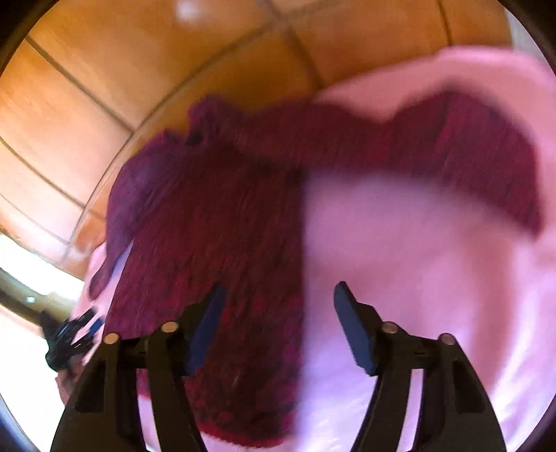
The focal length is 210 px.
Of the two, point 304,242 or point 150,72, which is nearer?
point 304,242

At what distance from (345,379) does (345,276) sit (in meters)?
0.083

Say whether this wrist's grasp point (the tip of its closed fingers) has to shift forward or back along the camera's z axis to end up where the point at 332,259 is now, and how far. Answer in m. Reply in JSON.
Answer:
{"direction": "forward", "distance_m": 0.051}

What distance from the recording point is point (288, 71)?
0.402 metres

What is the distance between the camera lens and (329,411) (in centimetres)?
11.1

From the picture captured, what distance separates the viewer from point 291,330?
162mm

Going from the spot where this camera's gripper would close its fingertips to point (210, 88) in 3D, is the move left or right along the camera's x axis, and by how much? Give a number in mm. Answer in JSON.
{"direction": "left", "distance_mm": 165}

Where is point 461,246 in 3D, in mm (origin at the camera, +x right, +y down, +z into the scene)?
(142, 11, 121)

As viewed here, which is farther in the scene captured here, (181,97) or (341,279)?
(181,97)

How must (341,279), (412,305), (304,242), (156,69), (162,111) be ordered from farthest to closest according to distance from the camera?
1. (162,111)
2. (156,69)
3. (304,242)
4. (341,279)
5. (412,305)

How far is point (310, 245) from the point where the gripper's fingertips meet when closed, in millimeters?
79

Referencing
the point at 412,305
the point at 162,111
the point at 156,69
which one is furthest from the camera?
the point at 162,111

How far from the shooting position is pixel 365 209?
18.8 cm

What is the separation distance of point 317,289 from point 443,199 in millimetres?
140

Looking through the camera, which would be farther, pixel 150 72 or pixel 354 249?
pixel 150 72

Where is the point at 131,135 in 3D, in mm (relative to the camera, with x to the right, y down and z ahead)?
(-419, -277, 461)

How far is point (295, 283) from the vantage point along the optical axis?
183 millimetres

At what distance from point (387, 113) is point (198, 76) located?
421 mm

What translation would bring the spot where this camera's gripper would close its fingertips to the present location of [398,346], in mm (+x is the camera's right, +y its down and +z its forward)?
(43, 5, -68)

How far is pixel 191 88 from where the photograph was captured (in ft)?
1.322

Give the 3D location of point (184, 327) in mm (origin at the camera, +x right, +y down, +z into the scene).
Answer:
(-39, 40, 77)

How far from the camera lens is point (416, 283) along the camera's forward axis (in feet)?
0.431

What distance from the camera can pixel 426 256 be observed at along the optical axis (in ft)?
0.448

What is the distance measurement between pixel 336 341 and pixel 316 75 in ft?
1.758

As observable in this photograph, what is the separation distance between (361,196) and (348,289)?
0.396 ft

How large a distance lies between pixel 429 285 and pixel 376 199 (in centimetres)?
9.4

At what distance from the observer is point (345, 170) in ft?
0.723
